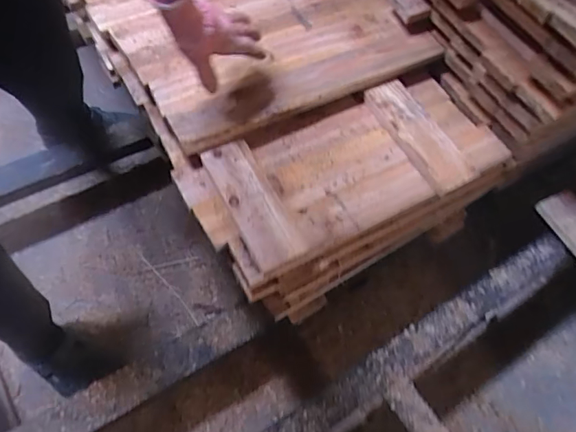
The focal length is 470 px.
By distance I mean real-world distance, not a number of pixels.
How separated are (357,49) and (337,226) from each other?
34.3 cm

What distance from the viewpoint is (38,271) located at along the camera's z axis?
93.3 centimetres

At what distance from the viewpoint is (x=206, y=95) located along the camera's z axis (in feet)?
2.43

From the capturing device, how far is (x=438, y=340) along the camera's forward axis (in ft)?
2.42

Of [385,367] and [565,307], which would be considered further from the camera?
[565,307]

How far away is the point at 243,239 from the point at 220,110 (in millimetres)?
220

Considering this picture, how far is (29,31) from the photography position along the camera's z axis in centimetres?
88.1

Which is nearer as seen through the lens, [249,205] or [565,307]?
[249,205]

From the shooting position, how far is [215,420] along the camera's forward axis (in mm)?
805

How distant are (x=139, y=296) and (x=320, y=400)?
0.42 meters

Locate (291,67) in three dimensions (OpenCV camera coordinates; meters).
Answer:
(0.005, -0.253, 0.806)

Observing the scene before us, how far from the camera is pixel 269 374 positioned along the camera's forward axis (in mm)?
856

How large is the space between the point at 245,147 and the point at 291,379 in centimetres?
42.3

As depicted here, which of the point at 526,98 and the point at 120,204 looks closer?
the point at 526,98

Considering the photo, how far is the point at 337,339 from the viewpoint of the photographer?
891 mm

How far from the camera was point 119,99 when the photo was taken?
1177 mm

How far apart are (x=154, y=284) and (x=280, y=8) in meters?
0.58

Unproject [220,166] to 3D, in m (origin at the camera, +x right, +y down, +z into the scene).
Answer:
(-0.100, -0.074, 0.710)

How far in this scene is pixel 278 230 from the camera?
2.172ft

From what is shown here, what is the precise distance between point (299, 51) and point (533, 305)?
26.58 inches

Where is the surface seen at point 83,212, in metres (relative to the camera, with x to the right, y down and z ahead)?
(-0.435, -0.007, 1.008)

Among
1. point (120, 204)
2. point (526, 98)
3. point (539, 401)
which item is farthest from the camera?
point (120, 204)

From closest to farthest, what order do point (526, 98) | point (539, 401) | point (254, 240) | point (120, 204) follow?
1. point (254, 240)
2. point (526, 98)
3. point (539, 401)
4. point (120, 204)
